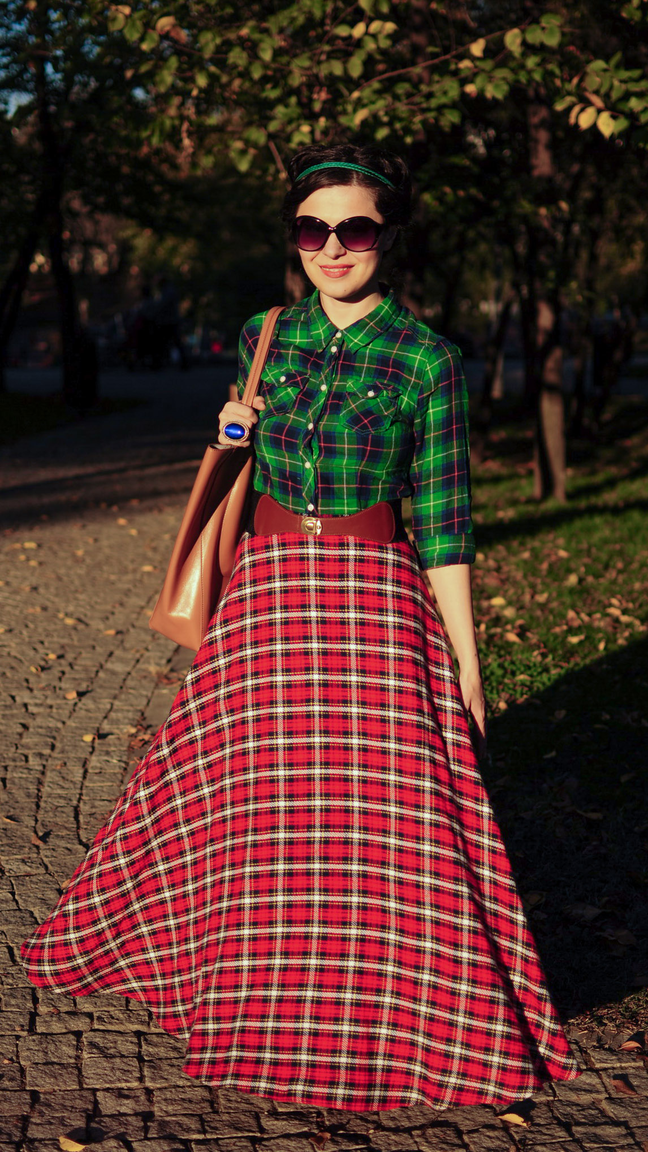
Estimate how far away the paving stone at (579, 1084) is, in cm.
278.5
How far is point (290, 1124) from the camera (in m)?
2.627
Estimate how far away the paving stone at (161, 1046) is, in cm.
294.1
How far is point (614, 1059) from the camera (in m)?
2.902
